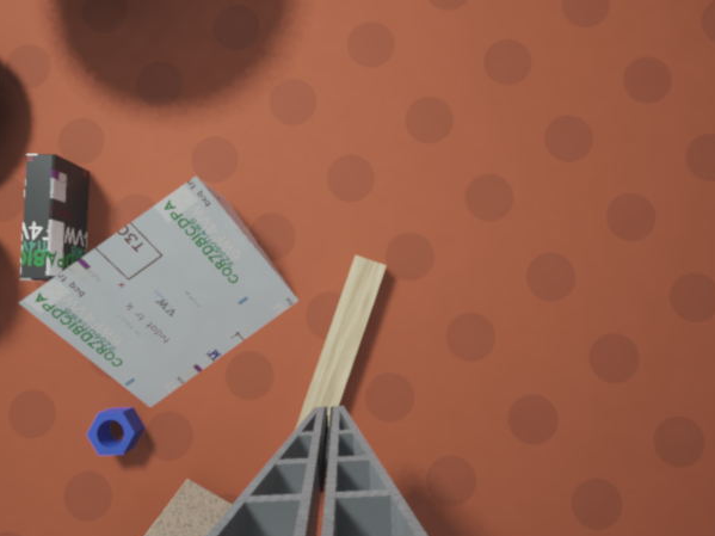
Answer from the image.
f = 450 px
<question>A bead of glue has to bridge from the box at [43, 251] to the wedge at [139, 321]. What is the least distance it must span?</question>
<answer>Around 0.7 centimetres</answer>
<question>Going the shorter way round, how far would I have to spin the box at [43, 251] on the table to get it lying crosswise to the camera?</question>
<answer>Around 89 deg</answer>
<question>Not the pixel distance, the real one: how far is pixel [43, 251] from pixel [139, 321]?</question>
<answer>Around 5.0 centimetres</answer>
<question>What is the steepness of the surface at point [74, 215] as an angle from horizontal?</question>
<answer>Around 90 deg</answer>
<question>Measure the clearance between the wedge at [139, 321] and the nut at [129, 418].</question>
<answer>Around 0.6 centimetres</answer>
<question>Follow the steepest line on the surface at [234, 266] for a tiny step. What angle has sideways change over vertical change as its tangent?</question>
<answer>Around 58 deg</answer>
